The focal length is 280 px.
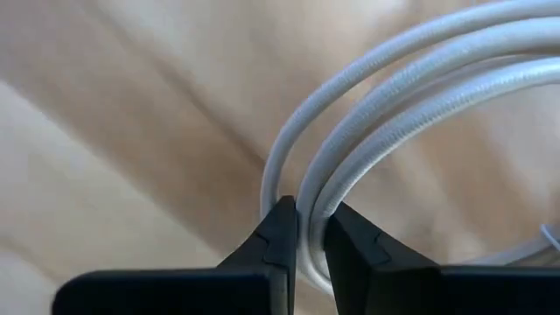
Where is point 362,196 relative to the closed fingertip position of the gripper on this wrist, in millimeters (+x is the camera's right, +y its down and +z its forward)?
(25, -1, 23)

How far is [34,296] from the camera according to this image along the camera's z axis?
0.399 ft

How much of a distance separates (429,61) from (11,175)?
0.147m

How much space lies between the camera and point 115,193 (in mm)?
114

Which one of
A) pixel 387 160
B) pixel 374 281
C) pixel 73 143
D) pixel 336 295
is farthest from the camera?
pixel 387 160

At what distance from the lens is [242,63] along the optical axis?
108 millimetres

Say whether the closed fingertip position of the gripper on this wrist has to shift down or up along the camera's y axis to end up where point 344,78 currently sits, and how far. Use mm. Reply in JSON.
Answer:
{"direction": "up", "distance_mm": 41}

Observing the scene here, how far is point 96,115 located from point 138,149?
0.062 ft

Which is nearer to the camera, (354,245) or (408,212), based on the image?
(354,245)

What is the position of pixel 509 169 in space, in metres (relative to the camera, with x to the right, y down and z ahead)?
(0.113, 0.006, 0.142)

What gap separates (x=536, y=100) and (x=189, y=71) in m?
0.156

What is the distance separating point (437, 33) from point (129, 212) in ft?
0.411

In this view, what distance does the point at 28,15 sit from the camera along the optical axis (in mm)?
93

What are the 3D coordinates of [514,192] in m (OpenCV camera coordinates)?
(0.119, 0.018, 0.146)

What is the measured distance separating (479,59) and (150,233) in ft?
0.428

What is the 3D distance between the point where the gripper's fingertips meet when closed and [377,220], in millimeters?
46

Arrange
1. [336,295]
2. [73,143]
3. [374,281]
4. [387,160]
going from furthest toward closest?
[387,160] > [73,143] > [336,295] > [374,281]

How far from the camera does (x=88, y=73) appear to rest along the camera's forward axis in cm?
10.0

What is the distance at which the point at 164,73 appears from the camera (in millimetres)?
104

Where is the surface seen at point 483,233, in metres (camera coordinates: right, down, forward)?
(0.106, 0.041, 0.151)

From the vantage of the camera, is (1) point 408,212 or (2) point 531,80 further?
(1) point 408,212

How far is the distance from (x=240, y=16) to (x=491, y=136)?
12.6cm

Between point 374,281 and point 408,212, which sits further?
point 408,212

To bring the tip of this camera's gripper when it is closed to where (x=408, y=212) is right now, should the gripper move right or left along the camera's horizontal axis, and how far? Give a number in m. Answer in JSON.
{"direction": "right", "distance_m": 0.050}

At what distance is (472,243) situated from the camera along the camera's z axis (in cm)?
15.2

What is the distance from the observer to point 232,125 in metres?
0.114

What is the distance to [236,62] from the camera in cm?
10.7
